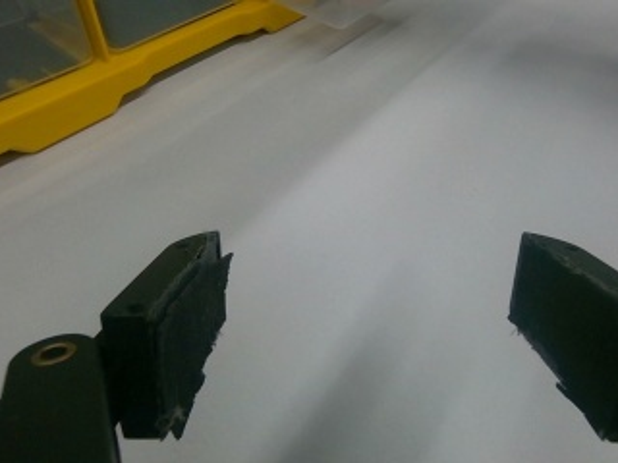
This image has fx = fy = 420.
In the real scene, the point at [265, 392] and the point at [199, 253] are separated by 9.2 cm, point to point.
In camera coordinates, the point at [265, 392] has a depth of 16.0 cm.
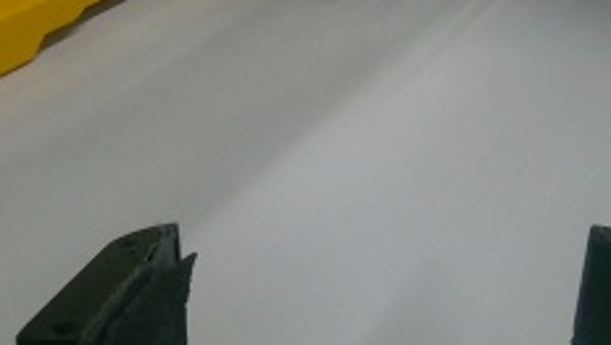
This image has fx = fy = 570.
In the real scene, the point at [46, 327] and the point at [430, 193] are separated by 17.3 cm, point to point.
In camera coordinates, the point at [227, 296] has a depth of 18.4 cm.
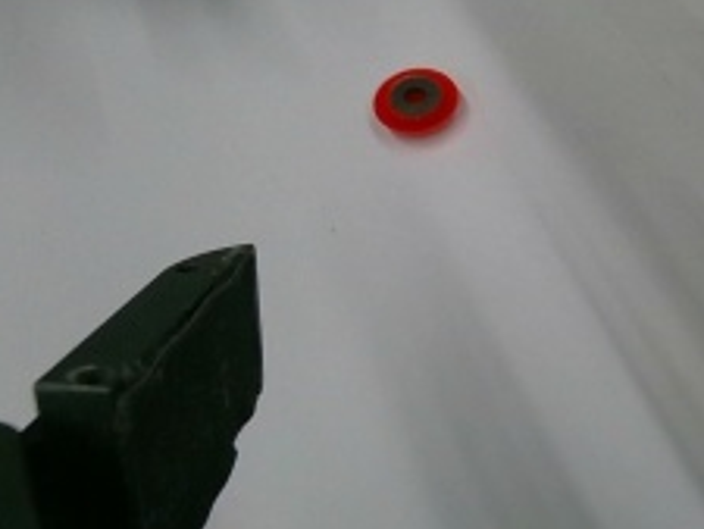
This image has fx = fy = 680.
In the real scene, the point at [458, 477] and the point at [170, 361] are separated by 12.2 cm, point to point.
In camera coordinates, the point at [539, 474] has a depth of 17.2 cm.
